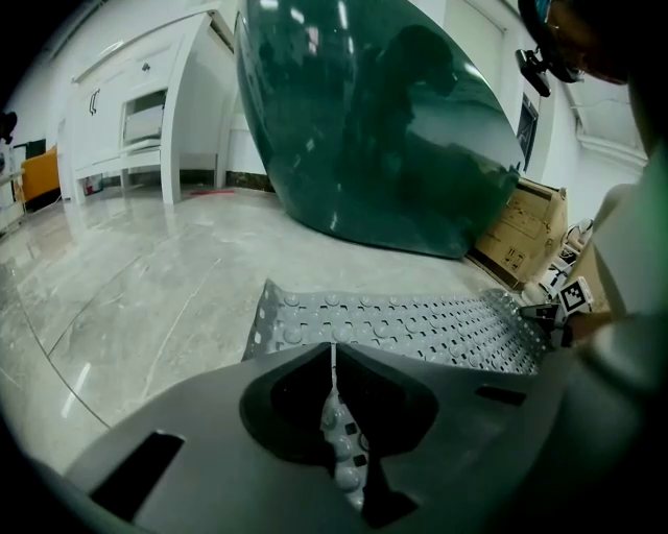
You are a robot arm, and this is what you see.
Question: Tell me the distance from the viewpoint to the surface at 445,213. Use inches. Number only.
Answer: 14.8

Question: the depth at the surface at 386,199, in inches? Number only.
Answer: 13.4

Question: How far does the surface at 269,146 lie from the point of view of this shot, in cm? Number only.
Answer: 31.8

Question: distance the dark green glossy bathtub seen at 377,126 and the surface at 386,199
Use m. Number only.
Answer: 0.157

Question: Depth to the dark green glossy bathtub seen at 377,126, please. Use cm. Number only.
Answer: 23.7

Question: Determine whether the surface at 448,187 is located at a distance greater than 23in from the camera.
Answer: no

